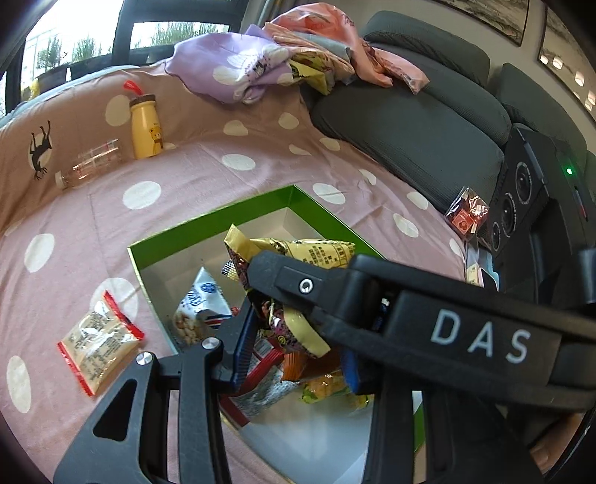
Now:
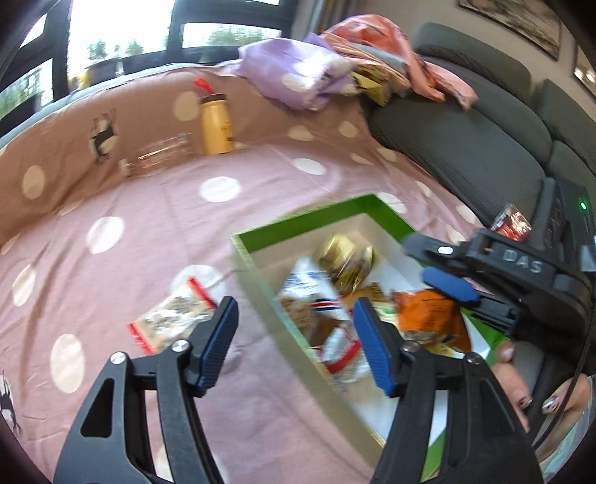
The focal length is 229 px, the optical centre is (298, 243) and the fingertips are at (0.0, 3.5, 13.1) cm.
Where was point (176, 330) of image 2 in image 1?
[93, 348]
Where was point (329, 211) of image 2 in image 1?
[239, 209]
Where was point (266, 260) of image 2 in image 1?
[173, 268]
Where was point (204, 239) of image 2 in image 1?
[121, 250]
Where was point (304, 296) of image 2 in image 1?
[195, 312]
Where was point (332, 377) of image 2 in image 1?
[242, 399]
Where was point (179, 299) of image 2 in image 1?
[94, 316]
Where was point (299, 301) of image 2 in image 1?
[191, 317]
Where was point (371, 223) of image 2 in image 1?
[296, 218]
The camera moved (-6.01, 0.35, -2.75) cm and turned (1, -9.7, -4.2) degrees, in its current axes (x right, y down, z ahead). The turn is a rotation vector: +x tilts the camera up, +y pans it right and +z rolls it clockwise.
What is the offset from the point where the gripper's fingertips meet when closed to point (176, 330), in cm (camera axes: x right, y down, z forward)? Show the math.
Same point in image 1: (93, 348)
Lens distortion: too large to triangulate
Depth by eye ≈ 19.6 cm
Right of the camera ≈ -12.5 cm
Down from the camera ≈ 8.9 cm
From the fingertips = (right, down, depth) − fingertips = (-12.5, 8.9, 19.6) − (0.0, 3.5, 13.1) = (-12.5, 5.4, 6.5) cm
Between the fingers? no
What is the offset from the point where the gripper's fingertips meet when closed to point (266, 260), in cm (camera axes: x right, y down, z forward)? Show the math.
Same point in image 1: (173, 268)
Lens distortion: too large to triangulate
Depth by eye ≈ 26.8 cm
Right of the camera = (x − centre x) × depth / focal length = (266 − 298) × 26.8 / 229 = -3.7 cm
Down from the camera = (y − centre y) × depth / focal length = (260 − 243) × 26.8 / 229 = 2.0 cm
From the fingertips = (right, down, depth) − fingertips = (-3.7, 2.0, 26.8) − (0.0, 3.5, 13.1) = (-3.7, -1.5, 13.7) cm
Between the fingers? no
